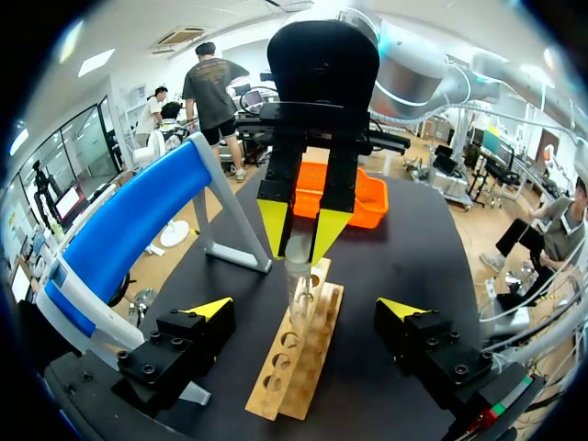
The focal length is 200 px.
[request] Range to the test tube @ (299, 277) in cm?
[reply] ~13.2 cm
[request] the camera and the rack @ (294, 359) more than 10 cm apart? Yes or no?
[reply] yes
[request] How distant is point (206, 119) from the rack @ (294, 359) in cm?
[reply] ~192.7 cm
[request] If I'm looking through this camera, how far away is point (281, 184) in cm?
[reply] ~12.1 cm
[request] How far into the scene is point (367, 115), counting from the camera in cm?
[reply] ~12.1 cm
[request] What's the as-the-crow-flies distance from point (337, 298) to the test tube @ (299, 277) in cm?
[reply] ~21.8 cm
